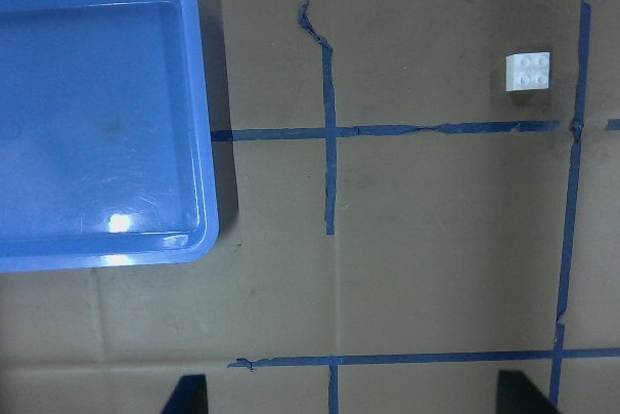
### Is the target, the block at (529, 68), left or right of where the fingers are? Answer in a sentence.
In the photo, the block at (529, 68) is found to the right of the gripper.

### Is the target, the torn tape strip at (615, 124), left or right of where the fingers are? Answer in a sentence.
In the photo, the torn tape strip at (615, 124) is found to the right of the gripper.

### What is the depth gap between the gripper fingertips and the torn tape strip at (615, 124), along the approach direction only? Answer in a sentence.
Ignoring sideways offset, the torn tape strip at (615, 124) is ahead of the fingertips along the gripper's axis by 31.0cm.

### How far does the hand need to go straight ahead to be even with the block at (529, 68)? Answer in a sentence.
To be level with the block at (529, 68), the gripper must still advance 28.5cm.

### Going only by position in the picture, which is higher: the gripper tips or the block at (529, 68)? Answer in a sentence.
The block at (529, 68) is higher in the picture.

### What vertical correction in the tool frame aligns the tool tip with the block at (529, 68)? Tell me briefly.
Shift 15.5cm up.

